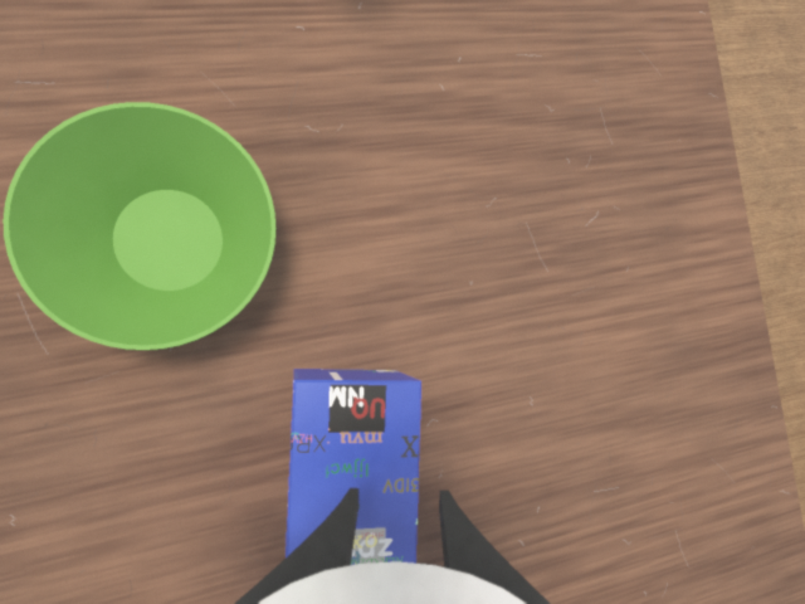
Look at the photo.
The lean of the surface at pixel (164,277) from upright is 90°.
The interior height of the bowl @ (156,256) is 3.1 cm.
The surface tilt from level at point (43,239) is 56°.
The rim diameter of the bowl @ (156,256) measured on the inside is 8.4 cm.
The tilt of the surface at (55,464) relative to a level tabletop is 0°.
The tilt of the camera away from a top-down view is 13°.
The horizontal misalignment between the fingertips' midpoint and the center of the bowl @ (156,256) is 11.6 cm.
